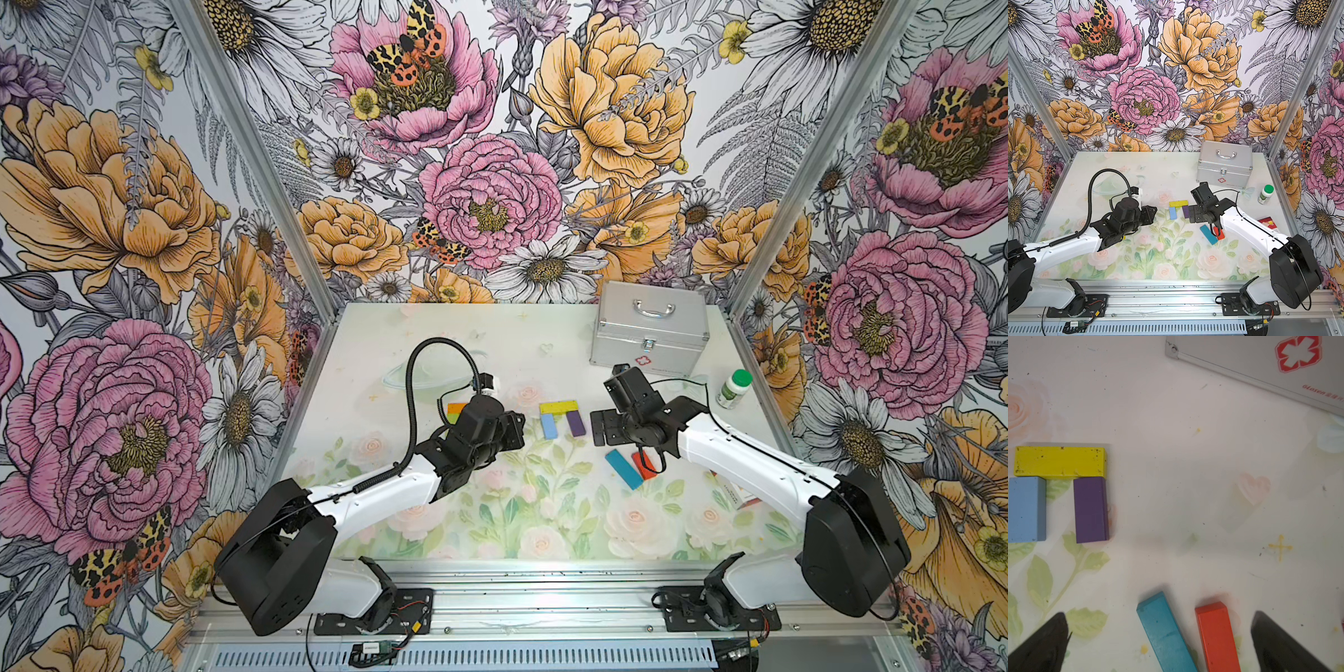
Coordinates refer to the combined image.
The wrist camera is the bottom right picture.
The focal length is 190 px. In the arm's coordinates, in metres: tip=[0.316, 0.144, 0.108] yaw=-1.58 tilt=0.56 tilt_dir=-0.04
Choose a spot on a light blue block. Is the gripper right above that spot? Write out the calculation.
Light blue block: pixel (1027, 510)
Spot straight below the gripper: (1158, 573)
Gap right in the image ≈ -0.128 m
Gap up in the image ≈ 0.059 m
Image right, in the arm's axes = (cos(yaw), sin(yaw)) = (cos(-1.58), sin(-1.58)) = (-0.009, -1.000)
Image up, in the arm's axes = (-sin(yaw), cos(yaw)) = (1.000, -0.009)
Move = gap right × image right + gap up × image up = -0.128 × (-0.009, -1.000) + 0.059 × (1.000, -0.009) = (0.060, 0.127) m
New position = tip + move = (0.316, 0.144) + (0.060, 0.127) = (0.376, 0.271) m
Length of the move = √(0.060² + 0.127²) = 0.140 m
Lined up (within 0.02 m)? 0.140 ≥ 0.02, so no
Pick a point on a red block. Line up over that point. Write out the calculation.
Red block: pixel (1214, 635)
Spot straight below the gripper: (1158, 573)
Gap right in the image ≈ 0.053 m
Gap up in the image ≈ -0.051 m
Image right, in the arm's axes = (cos(yaw), sin(yaw)) = (cos(-1.58), sin(-1.58)) = (-0.009, -1.000)
Image up, in the arm's axes = (-sin(yaw), cos(yaw)) = (1.000, -0.009)
Move = gap right × image right + gap up × image up = 0.053 × (-0.009, -1.000) + (-0.051) × (1.000, -0.009) = (-0.051, -0.053) m
New position = tip + move = (0.316, 0.144) + (-0.051, -0.053) = (0.265, 0.091) m
Length of the move = √((-0.051)² + (-0.053)²) = 0.074 m
Already lined up (within 0.02 m)? 0.074 ≥ 0.02, so no
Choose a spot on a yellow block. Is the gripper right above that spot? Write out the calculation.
Yellow block: pixel (1059, 461)
Spot straight below the gripper: (1158, 573)
Gap right in the image ≈ -0.099 m
Gap up in the image ≈ 0.104 m
Image right, in the arm's axes = (cos(yaw), sin(yaw)) = (cos(-1.58), sin(-1.58)) = (-0.009, -1.000)
Image up, in the arm's axes = (-sin(yaw), cos(yaw)) = (1.000, -0.009)
Move = gap right × image right + gap up × image up = -0.099 × (-0.009, -1.000) + 0.104 × (1.000, -0.009) = (0.105, 0.098) m
New position = tip + move = (0.316, 0.144) + (0.105, 0.098) = (0.421, 0.242) m
Length of the move = √(0.105² + 0.098²) = 0.144 m
Lined up (within 0.02 m)? 0.144 ≥ 0.02, so no
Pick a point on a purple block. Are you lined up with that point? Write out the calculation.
Purple block: pixel (1091, 510)
Spot straight below the gripper: (1158, 573)
Gap right in the image ≈ -0.067 m
Gap up in the image ≈ 0.059 m
Image right, in the arm's axes = (cos(yaw), sin(yaw)) = (cos(-1.58), sin(-1.58)) = (-0.009, -1.000)
Image up, in the arm's axes = (-sin(yaw), cos(yaw)) = (1.000, -0.009)
Move = gap right × image right + gap up × image up = -0.067 × (-0.009, -1.000) + 0.059 × (1.000, -0.009) = (0.060, 0.066) m
New position = tip + move = (0.316, 0.144) + (0.060, 0.066) = (0.376, 0.210) m
Length of the move = √(0.060² + 0.066²) = 0.089 m
Lined up (within 0.02 m)? 0.089 ≥ 0.02, so no
